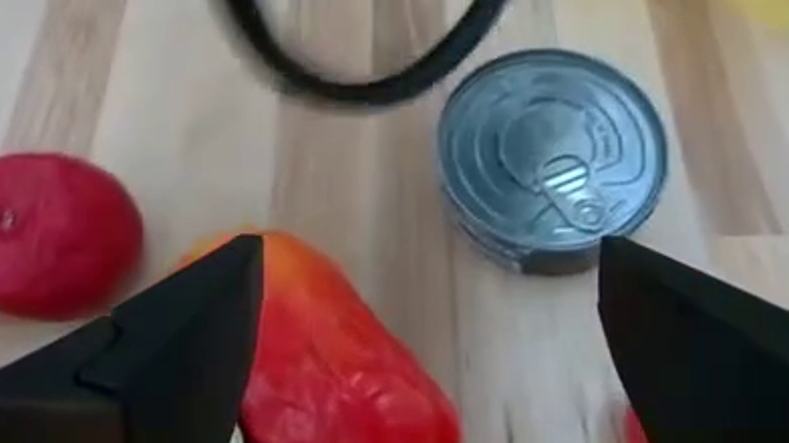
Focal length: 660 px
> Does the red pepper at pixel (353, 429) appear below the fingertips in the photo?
Yes.
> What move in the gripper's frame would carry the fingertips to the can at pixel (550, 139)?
Right by 5.6cm / down by 2.7cm / forward by 13.6cm.
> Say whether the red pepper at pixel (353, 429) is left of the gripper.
Yes.
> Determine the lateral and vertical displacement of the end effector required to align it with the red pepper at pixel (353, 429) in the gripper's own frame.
Left by 1.6cm / down by 8.6cm.
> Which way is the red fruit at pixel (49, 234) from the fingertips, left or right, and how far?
Left by 12.3cm.
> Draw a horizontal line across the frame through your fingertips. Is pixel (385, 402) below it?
Yes.
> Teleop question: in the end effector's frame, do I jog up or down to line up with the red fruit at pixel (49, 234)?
Down.
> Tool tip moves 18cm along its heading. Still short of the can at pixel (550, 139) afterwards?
No.
